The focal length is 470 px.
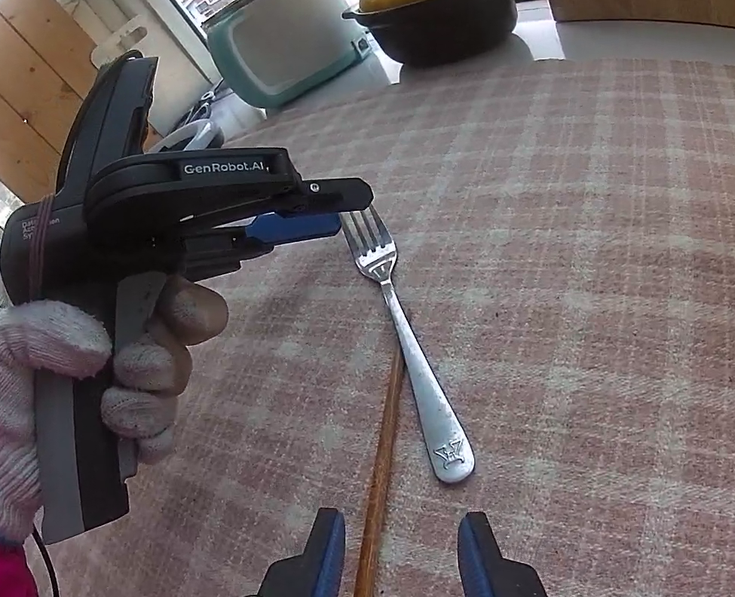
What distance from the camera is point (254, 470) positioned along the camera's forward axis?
0.211 m

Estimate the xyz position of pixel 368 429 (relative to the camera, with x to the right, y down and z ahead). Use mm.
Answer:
(0, 57, 197)

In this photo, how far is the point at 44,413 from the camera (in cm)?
15.2

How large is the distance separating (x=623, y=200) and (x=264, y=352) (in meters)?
0.215

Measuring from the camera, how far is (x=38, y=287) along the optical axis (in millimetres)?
155

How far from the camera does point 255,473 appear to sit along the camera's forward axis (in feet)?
0.690

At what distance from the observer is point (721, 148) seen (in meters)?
0.209

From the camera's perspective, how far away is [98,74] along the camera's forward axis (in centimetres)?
17.8

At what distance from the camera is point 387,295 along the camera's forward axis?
0.787ft

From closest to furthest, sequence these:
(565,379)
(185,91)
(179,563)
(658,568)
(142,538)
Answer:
1. (658,568)
2. (565,379)
3. (179,563)
4. (142,538)
5. (185,91)

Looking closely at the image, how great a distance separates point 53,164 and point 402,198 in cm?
59.2

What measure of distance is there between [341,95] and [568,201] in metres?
0.330

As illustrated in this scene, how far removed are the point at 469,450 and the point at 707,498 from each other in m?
0.093

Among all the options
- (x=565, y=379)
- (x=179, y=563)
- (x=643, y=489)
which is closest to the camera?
(x=643, y=489)

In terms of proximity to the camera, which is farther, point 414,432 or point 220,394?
point 220,394

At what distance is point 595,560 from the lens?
0.121 metres

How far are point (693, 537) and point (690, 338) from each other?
0.081 m

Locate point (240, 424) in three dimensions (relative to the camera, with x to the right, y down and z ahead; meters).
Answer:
(-0.068, 0.065, 0.234)

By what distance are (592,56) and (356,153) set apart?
0.740ft

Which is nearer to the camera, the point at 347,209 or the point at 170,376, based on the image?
the point at 170,376

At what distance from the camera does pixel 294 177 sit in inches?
7.92

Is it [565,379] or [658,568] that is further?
[565,379]

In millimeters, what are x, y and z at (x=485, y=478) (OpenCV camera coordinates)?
(44, 66, 159)
